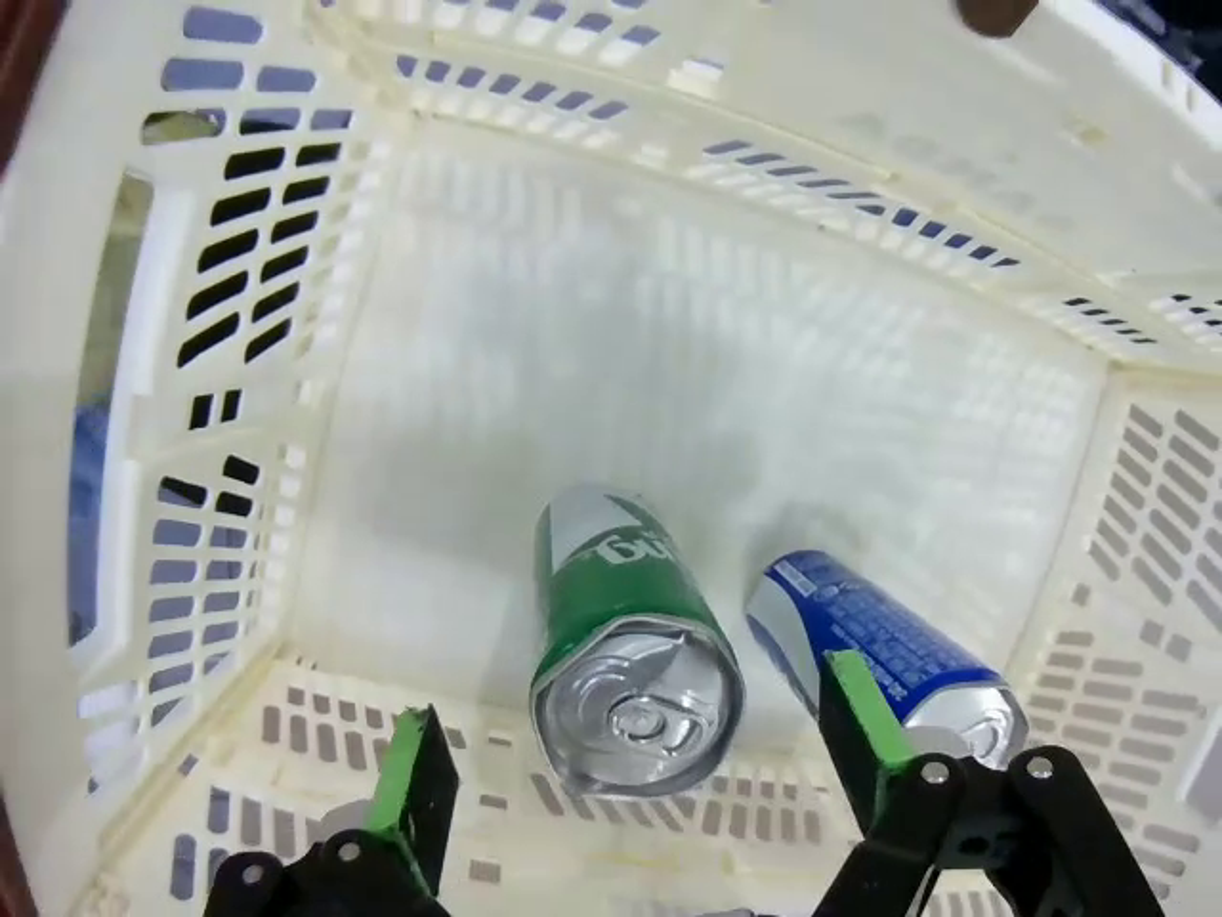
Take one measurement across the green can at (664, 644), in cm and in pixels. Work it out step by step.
True size: about 4.5 cm
Opposite edges: (545, 640), (732, 647)
Size in pixels = sqrt((732 - 545)^2 + (647 - 640)^2) = 187 px
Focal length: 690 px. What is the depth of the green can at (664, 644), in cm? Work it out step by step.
Depth = focal length * true size / size in pixels = 690 * 4.5 / 187 = 16.6 cm
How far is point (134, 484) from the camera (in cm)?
13.6
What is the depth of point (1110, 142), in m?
0.101
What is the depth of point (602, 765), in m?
0.156
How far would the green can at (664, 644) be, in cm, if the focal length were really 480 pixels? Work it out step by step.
Depth = focal length * true size / size in pixels = 480 * 4.5 / 187 = 11.6 cm
